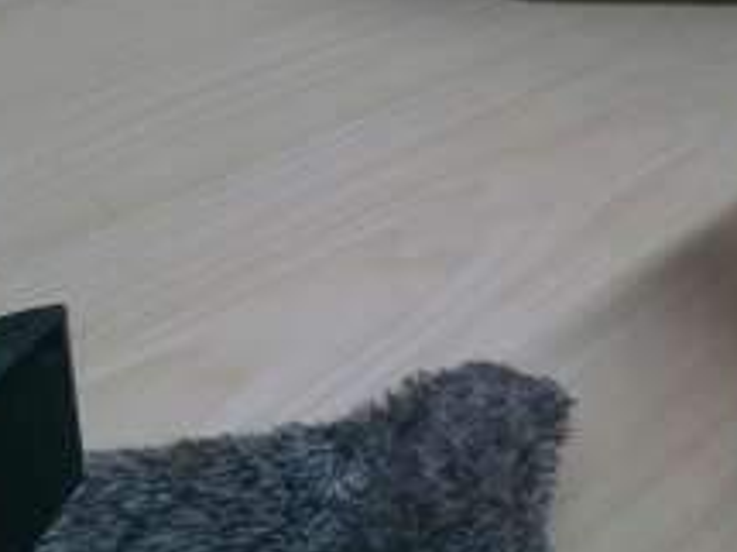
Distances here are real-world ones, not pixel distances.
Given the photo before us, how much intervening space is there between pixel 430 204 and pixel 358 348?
6.8cm

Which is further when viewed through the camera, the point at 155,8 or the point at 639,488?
the point at 155,8

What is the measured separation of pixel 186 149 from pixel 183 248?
0.180 ft

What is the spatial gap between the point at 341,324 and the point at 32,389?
0.137 metres

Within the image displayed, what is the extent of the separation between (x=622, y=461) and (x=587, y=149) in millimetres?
134

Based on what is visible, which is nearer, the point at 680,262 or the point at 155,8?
the point at 680,262

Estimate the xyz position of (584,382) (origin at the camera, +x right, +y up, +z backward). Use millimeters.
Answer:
(58, -29, -201)

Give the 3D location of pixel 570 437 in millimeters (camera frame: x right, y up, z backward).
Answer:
(51, -41, -188)

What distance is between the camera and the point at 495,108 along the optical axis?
29.8 cm

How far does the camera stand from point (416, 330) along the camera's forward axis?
0.213 m

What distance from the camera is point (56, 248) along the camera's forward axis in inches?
9.23

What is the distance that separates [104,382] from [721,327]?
6.84 inches

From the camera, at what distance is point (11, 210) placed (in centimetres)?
24.7

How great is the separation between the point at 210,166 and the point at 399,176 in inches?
2.66

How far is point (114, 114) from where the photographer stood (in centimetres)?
29.0

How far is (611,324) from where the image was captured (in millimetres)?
216

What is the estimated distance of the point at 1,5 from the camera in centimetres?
35.9

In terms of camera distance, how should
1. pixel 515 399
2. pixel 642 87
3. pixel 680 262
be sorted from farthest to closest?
pixel 642 87
pixel 680 262
pixel 515 399

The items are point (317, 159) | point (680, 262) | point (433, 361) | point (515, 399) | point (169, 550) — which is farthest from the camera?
point (317, 159)

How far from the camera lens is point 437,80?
1.022ft

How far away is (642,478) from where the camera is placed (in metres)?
0.180

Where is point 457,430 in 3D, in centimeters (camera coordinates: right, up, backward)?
(1.7, -3.0, -14.3)

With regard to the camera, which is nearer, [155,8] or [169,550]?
[169,550]
